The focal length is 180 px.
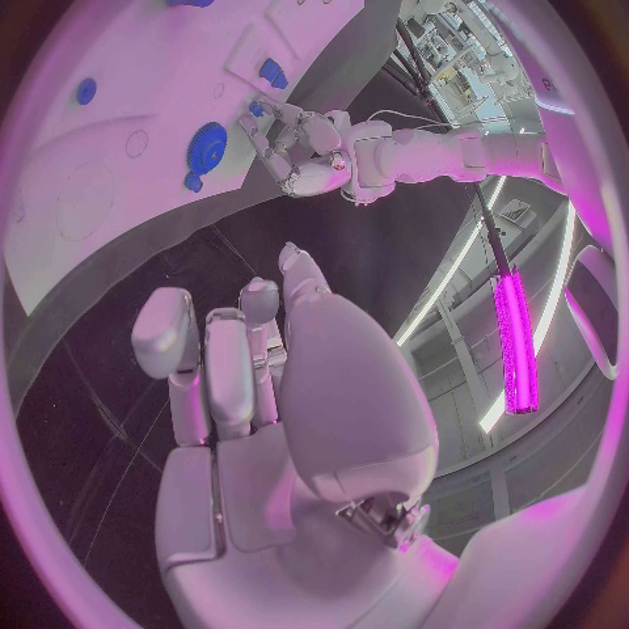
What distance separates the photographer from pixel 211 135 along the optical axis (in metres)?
0.16

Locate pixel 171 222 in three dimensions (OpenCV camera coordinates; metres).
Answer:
(-0.214, -0.115, 0.213)

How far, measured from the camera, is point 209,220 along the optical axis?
1.057 ft

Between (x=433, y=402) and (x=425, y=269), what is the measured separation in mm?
1764

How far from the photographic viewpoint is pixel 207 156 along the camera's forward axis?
170 mm

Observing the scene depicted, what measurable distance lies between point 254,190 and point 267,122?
19.6cm

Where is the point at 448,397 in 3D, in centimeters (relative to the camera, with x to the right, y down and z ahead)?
(178.7, 85.6, 173.6)

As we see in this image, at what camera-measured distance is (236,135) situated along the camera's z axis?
0.21m

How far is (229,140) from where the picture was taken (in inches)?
8.10

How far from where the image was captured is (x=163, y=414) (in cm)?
49.7

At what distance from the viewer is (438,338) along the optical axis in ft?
7.13

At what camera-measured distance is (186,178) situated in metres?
0.18

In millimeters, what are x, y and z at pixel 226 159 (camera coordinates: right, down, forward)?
(-136, -204, 231)

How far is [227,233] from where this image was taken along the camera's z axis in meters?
0.75
